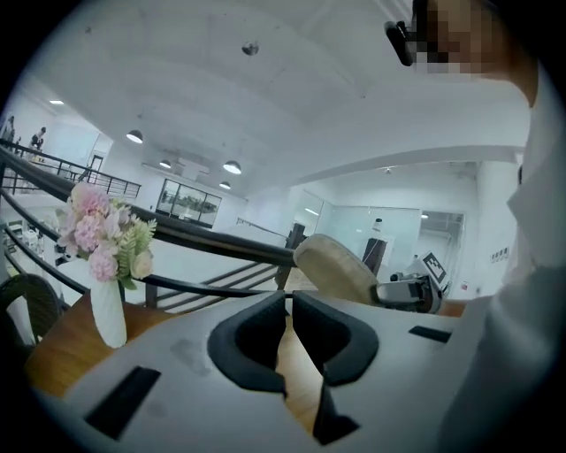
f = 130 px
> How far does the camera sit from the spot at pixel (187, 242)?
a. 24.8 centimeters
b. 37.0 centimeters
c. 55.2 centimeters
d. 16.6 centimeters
b.
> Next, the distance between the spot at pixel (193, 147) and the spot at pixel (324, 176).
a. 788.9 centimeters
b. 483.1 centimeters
b.
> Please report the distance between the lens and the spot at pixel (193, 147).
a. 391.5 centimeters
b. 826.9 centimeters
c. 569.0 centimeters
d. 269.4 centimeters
a.
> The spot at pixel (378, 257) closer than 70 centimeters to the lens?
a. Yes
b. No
b.
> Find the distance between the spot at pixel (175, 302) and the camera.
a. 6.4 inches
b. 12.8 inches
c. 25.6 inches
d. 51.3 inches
d.
